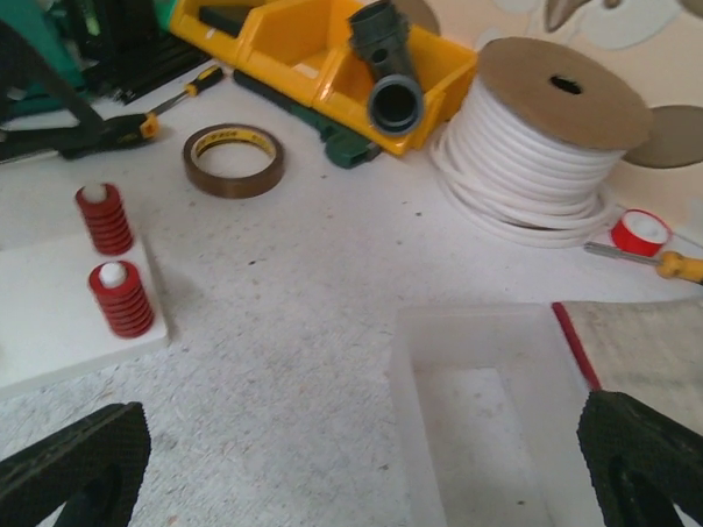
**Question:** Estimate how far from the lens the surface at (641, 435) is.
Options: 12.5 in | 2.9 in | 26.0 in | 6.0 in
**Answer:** 2.9 in

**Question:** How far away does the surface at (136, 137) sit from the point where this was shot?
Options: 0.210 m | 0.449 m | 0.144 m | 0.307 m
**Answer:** 0.449 m

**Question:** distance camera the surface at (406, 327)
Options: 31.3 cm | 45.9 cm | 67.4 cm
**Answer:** 31.3 cm

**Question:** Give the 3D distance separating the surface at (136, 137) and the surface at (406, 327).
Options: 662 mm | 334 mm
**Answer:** 334 mm

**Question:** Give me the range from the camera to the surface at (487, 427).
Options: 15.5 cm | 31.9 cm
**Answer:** 31.9 cm

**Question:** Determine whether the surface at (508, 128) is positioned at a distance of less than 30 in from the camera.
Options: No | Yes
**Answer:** Yes

